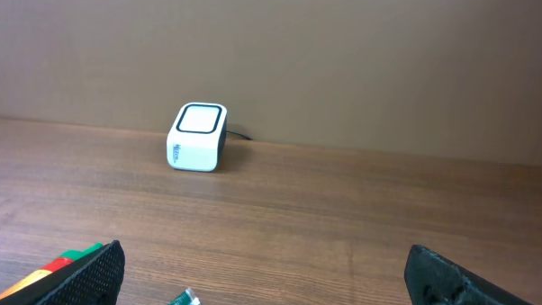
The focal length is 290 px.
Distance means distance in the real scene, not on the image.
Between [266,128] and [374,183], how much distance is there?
0.820 ft

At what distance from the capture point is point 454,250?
1.206 feet

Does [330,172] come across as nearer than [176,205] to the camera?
No

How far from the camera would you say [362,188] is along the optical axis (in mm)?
489

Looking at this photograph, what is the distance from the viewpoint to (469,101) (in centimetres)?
56.2

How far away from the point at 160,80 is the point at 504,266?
25.12 inches

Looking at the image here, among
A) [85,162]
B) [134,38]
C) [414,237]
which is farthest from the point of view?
[134,38]

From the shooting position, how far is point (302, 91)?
1.924 ft

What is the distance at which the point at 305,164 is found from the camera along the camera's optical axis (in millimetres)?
556

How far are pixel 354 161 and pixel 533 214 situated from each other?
278 millimetres

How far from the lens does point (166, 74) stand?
1.970 ft

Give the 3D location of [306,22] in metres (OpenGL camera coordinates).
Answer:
(0.065, 0.238, -0.530)

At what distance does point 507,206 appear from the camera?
46.4cm

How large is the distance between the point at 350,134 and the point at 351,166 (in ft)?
0.300

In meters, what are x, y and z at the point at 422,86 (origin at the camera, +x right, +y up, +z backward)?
(0.289, 0.125, -0.560)

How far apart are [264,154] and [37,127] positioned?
0.524m

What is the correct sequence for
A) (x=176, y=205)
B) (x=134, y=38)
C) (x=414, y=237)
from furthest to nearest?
(x=134, y=38)
(x=176, y=205)
(x=414, y=237)

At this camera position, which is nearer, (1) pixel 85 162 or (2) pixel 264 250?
(2) pixel 264 250

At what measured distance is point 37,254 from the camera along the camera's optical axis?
32.4cm

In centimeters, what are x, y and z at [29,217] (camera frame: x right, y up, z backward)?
(-32.1, -8.6, -37.8)

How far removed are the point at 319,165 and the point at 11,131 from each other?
0.663 meters

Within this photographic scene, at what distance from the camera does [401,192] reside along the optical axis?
48.1 cm

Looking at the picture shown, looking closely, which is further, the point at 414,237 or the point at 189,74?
the point at 189,74
